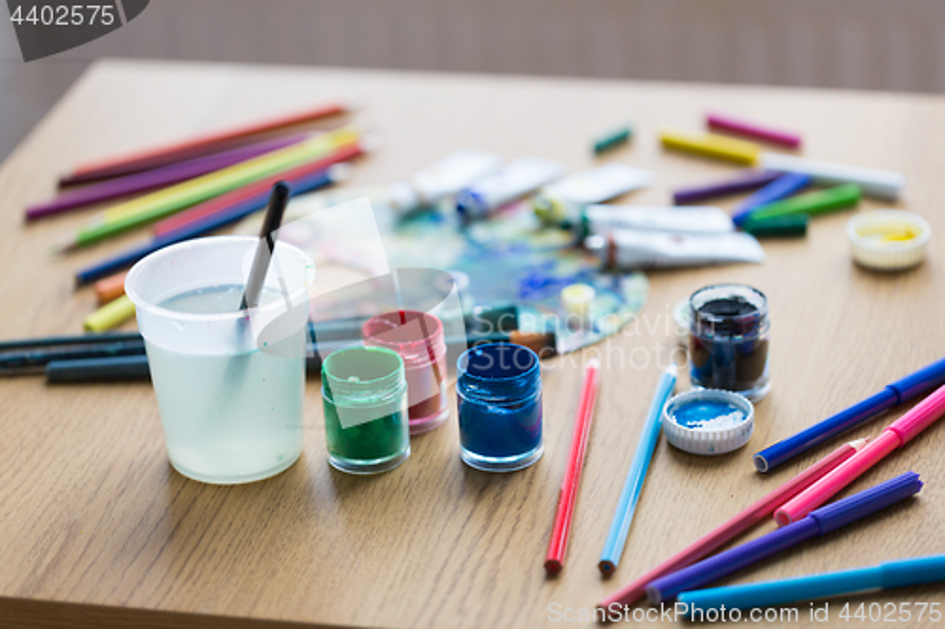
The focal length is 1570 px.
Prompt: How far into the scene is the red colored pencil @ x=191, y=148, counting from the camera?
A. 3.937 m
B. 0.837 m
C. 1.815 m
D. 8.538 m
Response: B

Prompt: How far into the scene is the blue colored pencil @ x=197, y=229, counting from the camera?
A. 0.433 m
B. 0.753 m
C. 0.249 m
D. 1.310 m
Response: B

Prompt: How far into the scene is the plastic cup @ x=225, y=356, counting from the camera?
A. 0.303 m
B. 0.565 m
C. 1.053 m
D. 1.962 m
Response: B

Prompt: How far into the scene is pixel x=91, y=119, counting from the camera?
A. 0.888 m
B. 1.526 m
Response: A

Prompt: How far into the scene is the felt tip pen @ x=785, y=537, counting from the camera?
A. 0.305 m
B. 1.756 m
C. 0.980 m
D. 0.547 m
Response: D

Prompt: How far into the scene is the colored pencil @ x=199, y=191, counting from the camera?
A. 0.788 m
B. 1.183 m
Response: A

